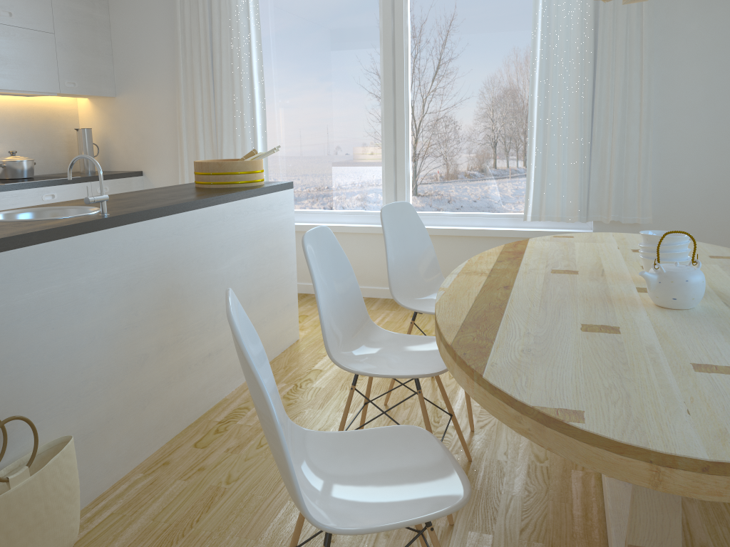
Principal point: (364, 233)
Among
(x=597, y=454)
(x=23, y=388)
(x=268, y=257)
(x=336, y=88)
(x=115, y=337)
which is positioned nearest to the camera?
(x=597, y=454)

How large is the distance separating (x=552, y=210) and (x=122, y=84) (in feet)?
11.4

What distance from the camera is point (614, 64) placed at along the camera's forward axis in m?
3.93

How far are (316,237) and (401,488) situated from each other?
3.26 ft

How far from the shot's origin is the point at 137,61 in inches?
198

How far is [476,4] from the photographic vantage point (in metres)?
4.27

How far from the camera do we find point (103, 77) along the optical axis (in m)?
4.99

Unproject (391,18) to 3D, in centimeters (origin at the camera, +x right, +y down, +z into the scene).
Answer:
(18, -151, 442)

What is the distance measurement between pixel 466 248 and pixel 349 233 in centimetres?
87

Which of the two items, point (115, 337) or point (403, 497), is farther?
point (115, 337)

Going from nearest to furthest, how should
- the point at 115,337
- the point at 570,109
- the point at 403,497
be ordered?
the point at 403,497 → the point at 115,337 → the point at 570,109

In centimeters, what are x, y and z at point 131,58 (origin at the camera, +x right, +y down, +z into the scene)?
(-186, -140, 503)

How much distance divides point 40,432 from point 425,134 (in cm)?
323

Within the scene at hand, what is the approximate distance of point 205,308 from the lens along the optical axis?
2.80 meters

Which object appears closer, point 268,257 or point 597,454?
point 597,454

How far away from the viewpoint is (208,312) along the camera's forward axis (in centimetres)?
282

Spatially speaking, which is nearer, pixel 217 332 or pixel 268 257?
pixel 217 332

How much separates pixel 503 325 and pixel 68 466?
4.39ft

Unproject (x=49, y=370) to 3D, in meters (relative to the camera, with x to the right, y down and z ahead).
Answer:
(-0.98, 0.42, 1.95)

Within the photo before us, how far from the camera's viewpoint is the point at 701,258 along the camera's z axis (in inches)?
93.5

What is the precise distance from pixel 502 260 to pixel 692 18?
2.46 metres

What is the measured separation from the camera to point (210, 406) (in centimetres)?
286

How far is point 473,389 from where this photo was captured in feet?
4.35
